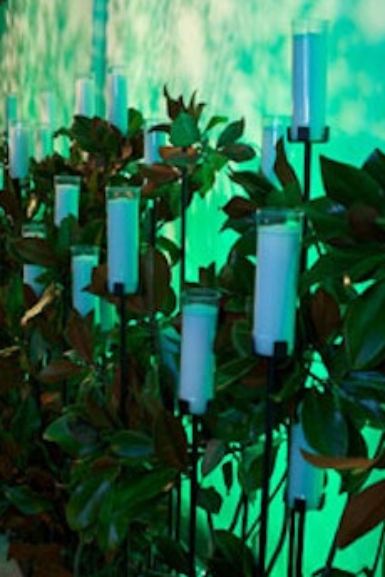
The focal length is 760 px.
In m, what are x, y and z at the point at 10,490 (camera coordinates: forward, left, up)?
(1.70, 0.41, -0.45)

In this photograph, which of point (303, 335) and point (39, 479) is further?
point (39, 479)

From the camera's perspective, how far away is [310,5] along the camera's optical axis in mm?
1604

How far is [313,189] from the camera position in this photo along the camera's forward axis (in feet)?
6.27

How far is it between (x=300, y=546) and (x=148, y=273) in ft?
1.52

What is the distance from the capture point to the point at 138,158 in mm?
1787

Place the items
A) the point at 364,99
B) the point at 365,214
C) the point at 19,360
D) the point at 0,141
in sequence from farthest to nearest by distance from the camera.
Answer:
the point at 0,141, the point at 19,360, the point at 364,99, the point at 365,214

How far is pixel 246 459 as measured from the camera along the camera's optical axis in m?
1.12

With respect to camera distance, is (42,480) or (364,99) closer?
(364,99)

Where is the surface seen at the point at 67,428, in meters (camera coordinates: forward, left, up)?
(1.20, 0.20, -0.22)

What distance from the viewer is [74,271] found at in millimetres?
1394

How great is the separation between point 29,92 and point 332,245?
376 cm

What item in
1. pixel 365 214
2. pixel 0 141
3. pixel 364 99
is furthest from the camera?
pixel 0 141

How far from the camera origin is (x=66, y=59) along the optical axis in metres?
3.55

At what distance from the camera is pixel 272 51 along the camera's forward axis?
1.80 metres

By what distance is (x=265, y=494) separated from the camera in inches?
35.4

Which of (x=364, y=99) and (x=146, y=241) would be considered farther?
(x=146, y=241)

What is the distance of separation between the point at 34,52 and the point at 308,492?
3.63 m

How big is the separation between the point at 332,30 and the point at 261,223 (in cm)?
85

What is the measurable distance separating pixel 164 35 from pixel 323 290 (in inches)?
69.0

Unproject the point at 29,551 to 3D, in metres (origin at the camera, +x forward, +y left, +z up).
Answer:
(1.65, 0.35, -0.57)

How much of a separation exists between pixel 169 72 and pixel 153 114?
0.58ft

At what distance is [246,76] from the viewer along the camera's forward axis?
192cm
